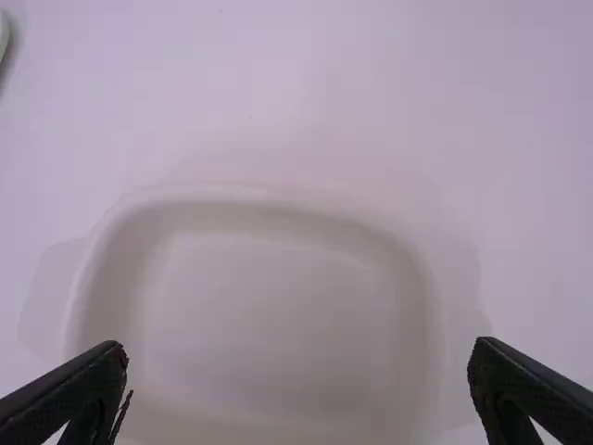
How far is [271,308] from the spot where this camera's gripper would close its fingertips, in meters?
0.127

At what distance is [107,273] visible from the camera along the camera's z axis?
0.199 meters

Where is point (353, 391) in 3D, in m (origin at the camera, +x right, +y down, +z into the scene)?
(0.032, 0.095, 0.208)

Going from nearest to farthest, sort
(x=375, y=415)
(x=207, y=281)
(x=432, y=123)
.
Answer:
(x=375, y=415) → (x=207, y=281) → (x=432, y=123)

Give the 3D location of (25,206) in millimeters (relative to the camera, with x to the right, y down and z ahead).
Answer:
(-181, -14, 239)

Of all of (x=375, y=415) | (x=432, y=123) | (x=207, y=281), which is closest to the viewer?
(x=375, y=415)

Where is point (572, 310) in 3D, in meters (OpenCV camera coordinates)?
(0.169, 0.051, 0.221)

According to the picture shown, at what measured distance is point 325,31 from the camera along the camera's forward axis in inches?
10.59

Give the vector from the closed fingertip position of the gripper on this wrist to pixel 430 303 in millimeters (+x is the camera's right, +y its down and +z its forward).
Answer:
(68, 5, 93)

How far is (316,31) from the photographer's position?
269mm

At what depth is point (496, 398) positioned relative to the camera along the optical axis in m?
0.083

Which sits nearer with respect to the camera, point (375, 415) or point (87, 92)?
point (375, 415)

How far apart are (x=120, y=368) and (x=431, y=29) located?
0.962ft

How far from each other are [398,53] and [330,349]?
21.2 cm

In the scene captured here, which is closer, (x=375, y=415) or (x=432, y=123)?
(x=375, y=415)

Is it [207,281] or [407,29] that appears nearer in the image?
[207,281]

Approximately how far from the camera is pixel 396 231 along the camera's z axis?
0.647 ft

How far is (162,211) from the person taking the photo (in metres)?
0.207

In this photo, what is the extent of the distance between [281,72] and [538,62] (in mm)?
188

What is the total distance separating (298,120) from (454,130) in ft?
0.353

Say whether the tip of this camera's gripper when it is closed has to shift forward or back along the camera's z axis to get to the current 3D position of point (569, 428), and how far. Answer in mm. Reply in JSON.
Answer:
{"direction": "back", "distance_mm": 33}

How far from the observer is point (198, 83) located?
25.9 centimetres

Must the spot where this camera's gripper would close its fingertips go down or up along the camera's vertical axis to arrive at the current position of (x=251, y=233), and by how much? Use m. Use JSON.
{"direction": "up", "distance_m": 0.031}

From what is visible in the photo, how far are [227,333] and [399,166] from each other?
0.505 feet

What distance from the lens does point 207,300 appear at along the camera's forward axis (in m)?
0.221

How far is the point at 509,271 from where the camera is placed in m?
0.227

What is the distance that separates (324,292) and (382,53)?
17.8 cm
